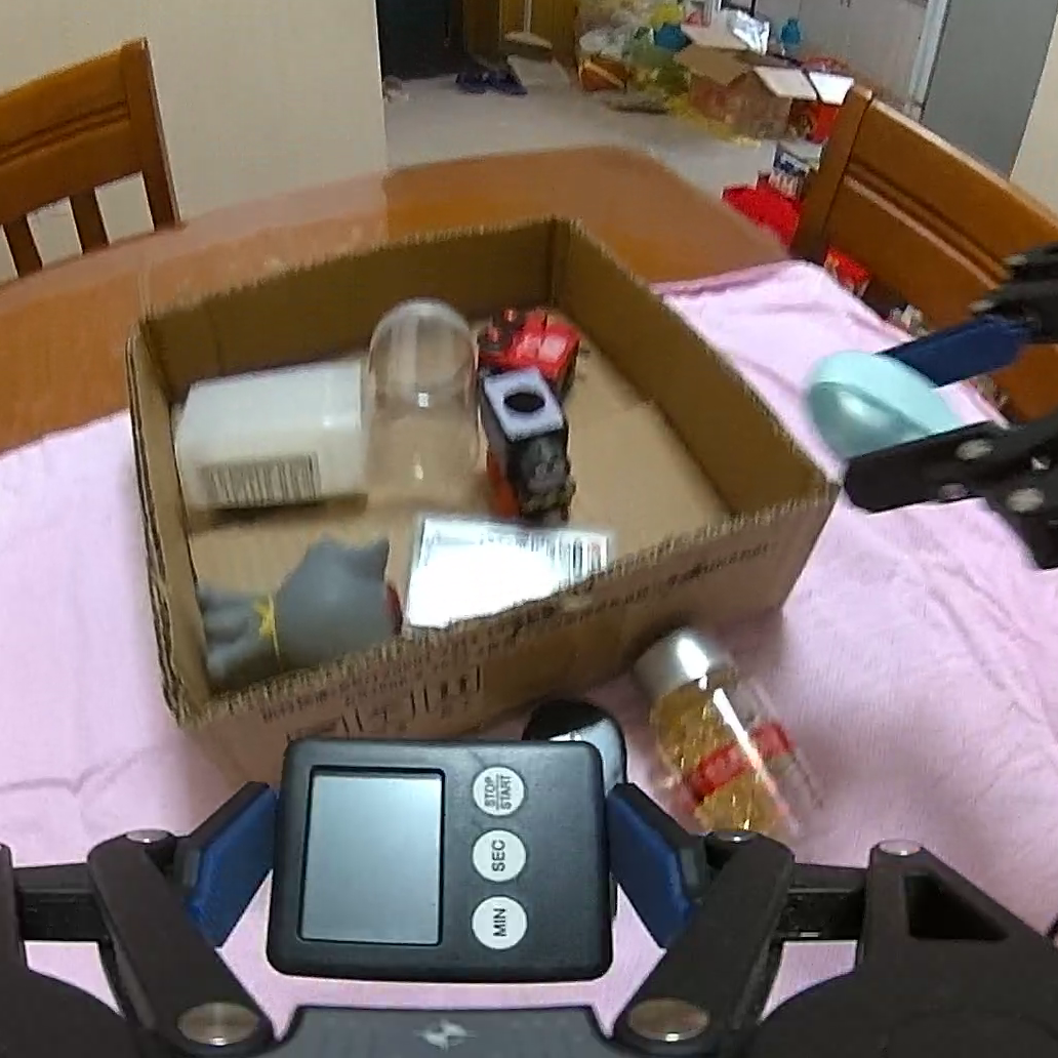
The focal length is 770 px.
Find which of the red pack near column 533, row 340 and the labelled packet near column 505, row 564 lies farther from the camera.

red pack

Find which of the cardboard box near column 505, row 634 and the toy train near column 524, row 447 lies farther from the camera.

toy train

Find which of the black digital timer near column 436, row 857 and the white bottle near column 273, row 434 lies farther from the camera.

white bottle

